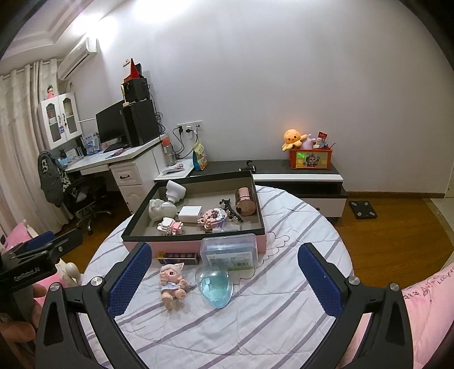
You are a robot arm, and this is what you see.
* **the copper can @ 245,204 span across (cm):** 4
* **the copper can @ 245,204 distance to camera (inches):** 15
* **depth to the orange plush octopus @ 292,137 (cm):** 117
